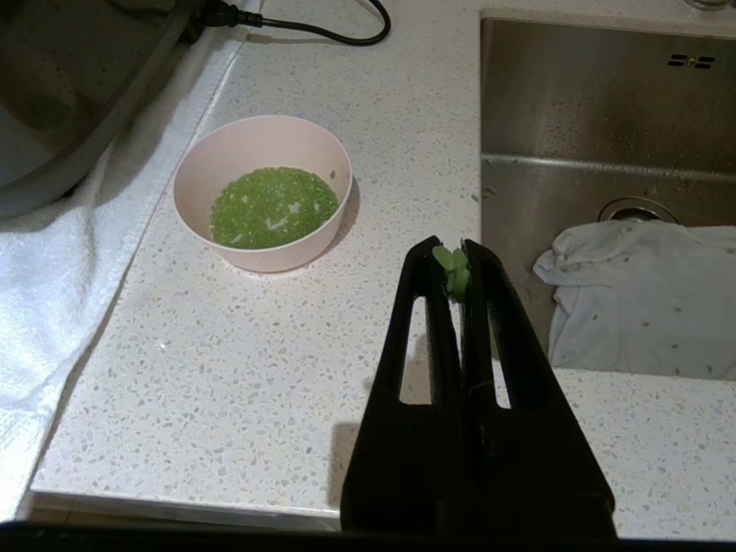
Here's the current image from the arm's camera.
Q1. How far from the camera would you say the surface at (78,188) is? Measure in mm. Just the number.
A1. 369

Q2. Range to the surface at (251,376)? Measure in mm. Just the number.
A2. 312

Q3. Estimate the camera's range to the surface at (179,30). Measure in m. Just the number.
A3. 0.410

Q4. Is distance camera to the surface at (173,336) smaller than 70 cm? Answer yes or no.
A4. yes

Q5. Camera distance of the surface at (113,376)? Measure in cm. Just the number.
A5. 31.7

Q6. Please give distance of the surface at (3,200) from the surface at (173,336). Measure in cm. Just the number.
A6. 13.2

